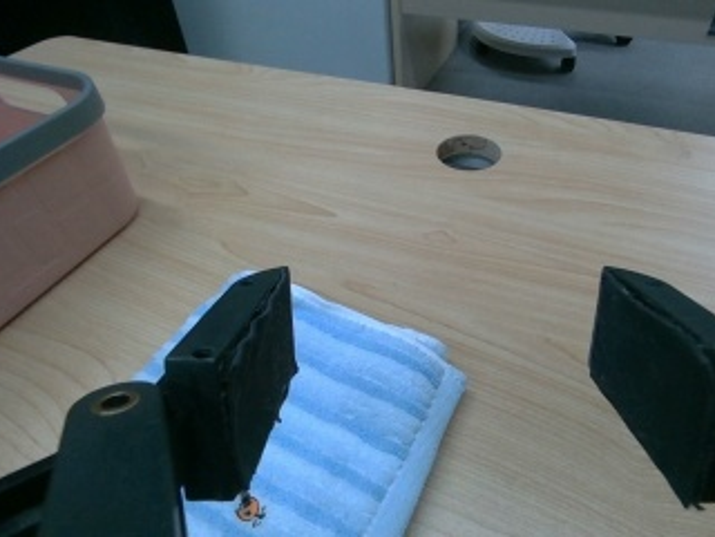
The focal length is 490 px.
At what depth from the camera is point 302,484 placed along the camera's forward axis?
0.19 metres

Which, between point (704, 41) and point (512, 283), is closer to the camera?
point (512, 283)

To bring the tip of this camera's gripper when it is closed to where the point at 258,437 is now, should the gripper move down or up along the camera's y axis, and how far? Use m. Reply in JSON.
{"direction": "down", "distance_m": 0.020}

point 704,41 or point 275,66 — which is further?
point 275,66

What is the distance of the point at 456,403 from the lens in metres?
0.21

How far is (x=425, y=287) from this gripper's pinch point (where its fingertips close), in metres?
0.17

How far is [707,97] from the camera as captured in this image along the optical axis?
1.47 meters

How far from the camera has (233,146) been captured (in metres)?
0.40

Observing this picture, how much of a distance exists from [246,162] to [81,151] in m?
0.12

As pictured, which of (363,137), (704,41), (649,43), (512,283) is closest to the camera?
(512,283)

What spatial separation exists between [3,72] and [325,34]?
1.25m

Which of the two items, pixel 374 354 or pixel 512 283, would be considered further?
pixel 512 283

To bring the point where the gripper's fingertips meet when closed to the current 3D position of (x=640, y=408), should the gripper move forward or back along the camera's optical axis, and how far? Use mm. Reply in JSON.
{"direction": "back", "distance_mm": 33}

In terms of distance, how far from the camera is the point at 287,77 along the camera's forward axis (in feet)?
1.60

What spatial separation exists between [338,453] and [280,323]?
12.6cm

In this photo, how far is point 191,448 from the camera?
0.07 metres

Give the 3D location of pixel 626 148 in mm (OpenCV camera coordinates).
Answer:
(205, -91, 351)

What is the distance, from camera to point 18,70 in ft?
1.09

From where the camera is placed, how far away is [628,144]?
0.35 metres

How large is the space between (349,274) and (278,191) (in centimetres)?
10.1

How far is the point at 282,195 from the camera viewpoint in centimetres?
35.0

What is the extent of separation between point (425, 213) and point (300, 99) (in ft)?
0.66

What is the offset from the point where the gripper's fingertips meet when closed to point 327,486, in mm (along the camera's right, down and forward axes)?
(-30, 78, 78)

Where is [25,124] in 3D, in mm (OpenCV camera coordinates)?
(-235, -103, 367)

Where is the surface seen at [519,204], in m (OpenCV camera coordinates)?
(0.109, -0.043, 0.318)

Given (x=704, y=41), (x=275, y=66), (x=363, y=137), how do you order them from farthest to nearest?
(x=275, y=66)
(x=704, y=41)
(x=363, y=137)

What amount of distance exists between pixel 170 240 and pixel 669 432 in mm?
311
